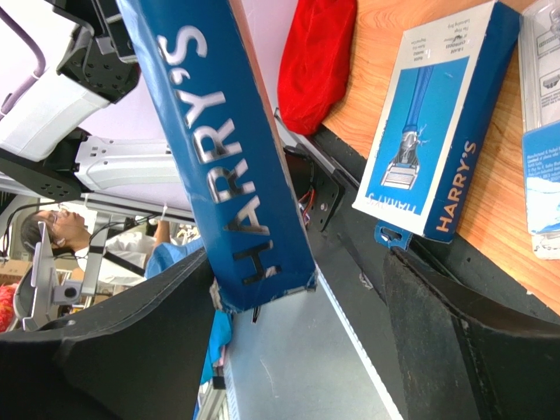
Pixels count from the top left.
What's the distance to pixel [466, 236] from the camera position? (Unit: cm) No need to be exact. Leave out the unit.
30
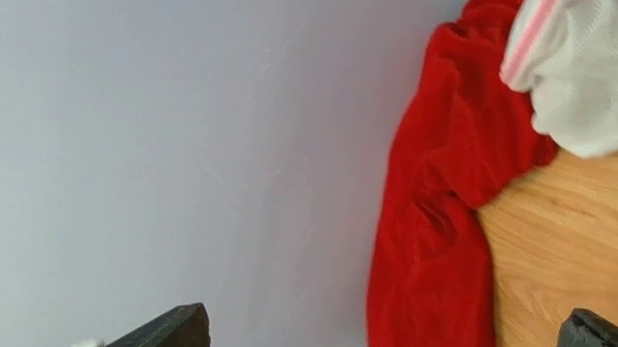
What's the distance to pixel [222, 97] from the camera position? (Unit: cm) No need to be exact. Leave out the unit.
75
